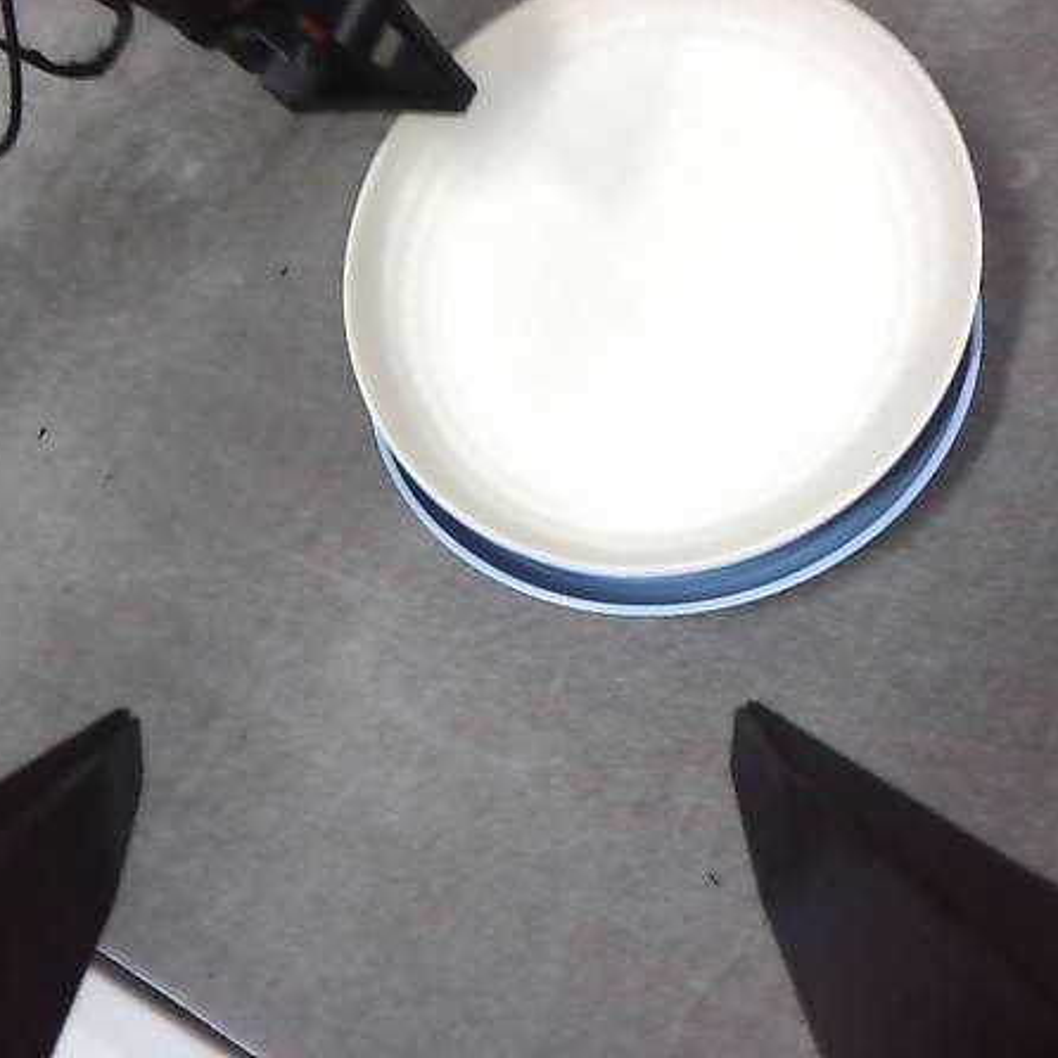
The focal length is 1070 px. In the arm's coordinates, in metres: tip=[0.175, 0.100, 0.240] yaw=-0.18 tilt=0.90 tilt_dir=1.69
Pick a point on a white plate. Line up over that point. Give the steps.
White plate: pixel (663, 288)
Spot straight below the gripper: (691, 921)
Offset right in the image ≈ 0.013 m, after correcting for the viewing angle (in raw pixels, the point is left of the landing spot)
Offset up in the image ≈ 0.200 m
Image right, in the arm's axes = (cos(yaw), sin(yaw)) = (cos(-0.18), sin(-0.18)) = (0.984, -0.179)
Image up, in the arm's axes = (-sin(yaw), cos(yaw)) = (0.179, 0.984)
Move = offset right × image right + offset up × image up = 0.013 × (0.984, -0.179) + 0.200 × (0.179, 0.984) = (0.049, 0.194) m
Target = tip + move = (0.175, 0.100) + (0.049, 0.194) = (0.224, 0.294) m
Distance to move = √(0.049² + 0.194²) = 0.200 m
Lined up before moving (within 0.02 m)? 0.200 ≥ 0.02, so no
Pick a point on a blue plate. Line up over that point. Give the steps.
Blue plate: pixel (715, 589)
Spot straight below the gripper: (691, 921)
Offset right in the image ≈ 0.019 m
Offset up in the image ≈ 0.093 m
Image right, in the arm's axes = (cos(yaw), sin(yaw)) = (cos(-0.18), sin(-0.18)) = (0.984, -0.179)
Image up, in the arm's axes = (-sin(yaw), cos(yaw)) = (0.179, 0.984)
Move = offset right × image right + offset up × image up = 0.019 × (0.984, -0.179) + 0.093 × (0.179, 0.984) = (0.035, 0.088) m
Target = tip + move = (0.175, 0.100) + (0.035, 0.088) = (0.210, 0.188) m
Distance to move = √(0.035² + 0.088²) = 0.095 m
Lined up before moving (within 0.02 m)? 0.095 ≥ 0.02, so no
